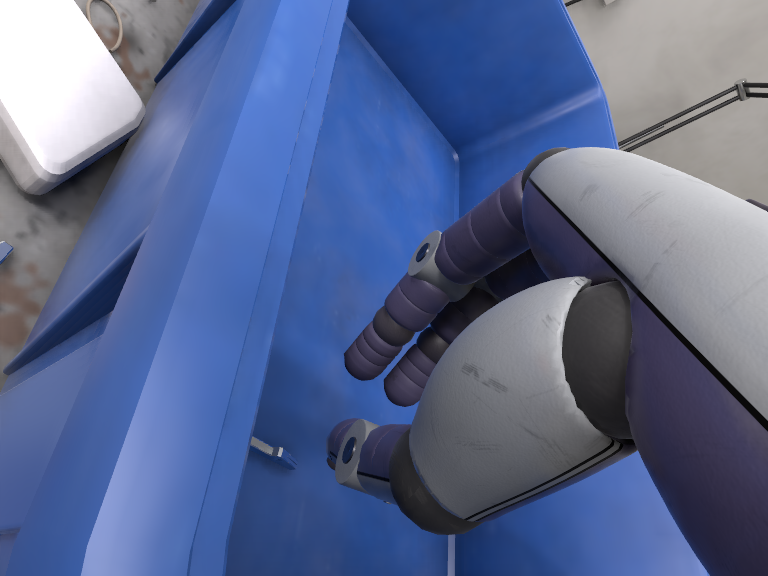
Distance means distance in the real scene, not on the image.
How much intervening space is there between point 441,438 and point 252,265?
48 mm

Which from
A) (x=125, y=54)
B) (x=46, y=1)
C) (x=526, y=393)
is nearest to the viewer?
(x=526, y=393)

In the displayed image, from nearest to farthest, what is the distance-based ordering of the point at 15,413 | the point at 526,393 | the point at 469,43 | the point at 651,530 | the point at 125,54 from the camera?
the point at 526,393 < the point at 15,413 < the point at 125,54 < the point at 651,530 < the point at 469,43

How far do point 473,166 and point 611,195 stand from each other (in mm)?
409

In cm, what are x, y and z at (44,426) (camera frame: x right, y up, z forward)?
(-6.9, -2.8, 10.9)

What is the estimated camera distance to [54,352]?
14.1cm

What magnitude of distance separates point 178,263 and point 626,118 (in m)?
1.226

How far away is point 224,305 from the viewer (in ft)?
0.217

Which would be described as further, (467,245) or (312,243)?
(312,243)

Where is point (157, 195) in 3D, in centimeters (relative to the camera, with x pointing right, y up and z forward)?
(-6.2, 2.5, 14.7)

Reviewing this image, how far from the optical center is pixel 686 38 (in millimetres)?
965

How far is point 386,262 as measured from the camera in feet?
1.168

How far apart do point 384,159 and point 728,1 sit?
0.869 metres

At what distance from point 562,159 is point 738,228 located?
0.050 meters

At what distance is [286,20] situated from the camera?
95 mm

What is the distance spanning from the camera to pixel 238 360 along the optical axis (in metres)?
0.066

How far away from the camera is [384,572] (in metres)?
0.272

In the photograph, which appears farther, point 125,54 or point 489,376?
point 125,54

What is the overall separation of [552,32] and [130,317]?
1.405 ft

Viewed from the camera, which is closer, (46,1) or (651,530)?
(46,1)

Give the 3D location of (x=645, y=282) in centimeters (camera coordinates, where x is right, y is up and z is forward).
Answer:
(3.6, 0.1, 7.4)

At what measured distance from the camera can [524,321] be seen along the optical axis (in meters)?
0.085

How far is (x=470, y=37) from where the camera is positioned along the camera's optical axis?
41.4 cm
